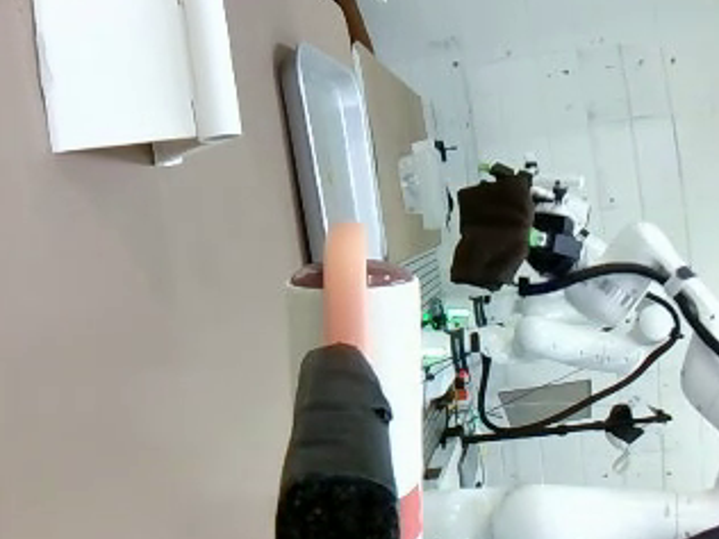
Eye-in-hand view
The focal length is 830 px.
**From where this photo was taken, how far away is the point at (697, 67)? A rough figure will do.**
Roughly 3.7 m from the viewpoint.

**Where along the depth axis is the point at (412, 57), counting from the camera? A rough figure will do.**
Looks like 4.0 m.

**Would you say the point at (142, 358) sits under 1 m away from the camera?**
yes

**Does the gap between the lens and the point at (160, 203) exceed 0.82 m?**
no

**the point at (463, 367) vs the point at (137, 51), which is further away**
The farther one is the point at (463, 367).

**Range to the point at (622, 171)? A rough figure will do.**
Approximately 3.8 m.

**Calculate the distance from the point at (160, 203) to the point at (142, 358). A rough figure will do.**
Around 0.1 m, point to point.

